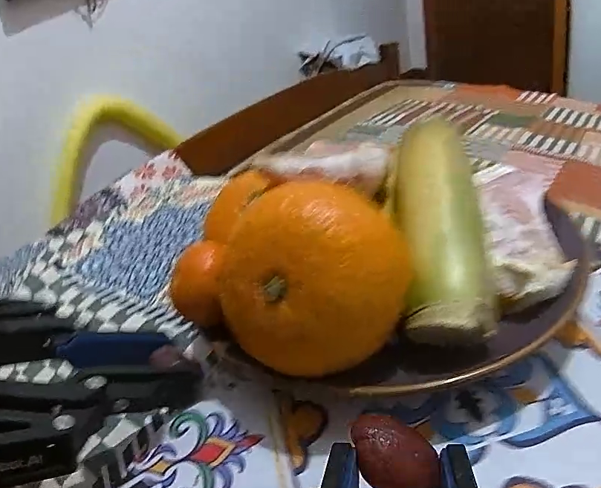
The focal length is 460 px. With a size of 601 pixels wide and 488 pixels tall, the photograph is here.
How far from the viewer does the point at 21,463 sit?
0.110 m

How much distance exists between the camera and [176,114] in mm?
1512

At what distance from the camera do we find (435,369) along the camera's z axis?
0.147 metres

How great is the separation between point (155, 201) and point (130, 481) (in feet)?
0.951

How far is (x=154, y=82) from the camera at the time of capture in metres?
1.409

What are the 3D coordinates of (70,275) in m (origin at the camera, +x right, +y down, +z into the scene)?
(-0.177, 0.014, 0.323)

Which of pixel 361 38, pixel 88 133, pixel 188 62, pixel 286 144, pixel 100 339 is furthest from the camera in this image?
pixel 361 38

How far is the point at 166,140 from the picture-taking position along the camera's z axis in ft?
4.878

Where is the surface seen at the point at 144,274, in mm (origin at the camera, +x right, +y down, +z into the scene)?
(-106, 16, 300)

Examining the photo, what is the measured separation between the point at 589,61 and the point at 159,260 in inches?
78.50

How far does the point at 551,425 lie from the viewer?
13.9 cm

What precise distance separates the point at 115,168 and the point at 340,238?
4.558 ft

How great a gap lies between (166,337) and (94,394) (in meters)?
0.064

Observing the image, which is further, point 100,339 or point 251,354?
point 100,339

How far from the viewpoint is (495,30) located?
228.6cm

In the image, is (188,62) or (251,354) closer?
(251,354)

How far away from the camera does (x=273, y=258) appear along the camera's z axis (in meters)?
0.141

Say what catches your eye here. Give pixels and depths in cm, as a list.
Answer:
- dark plate (524, 345): 14.2 cm
- pale green fruit (444, 235): 15.8 cm
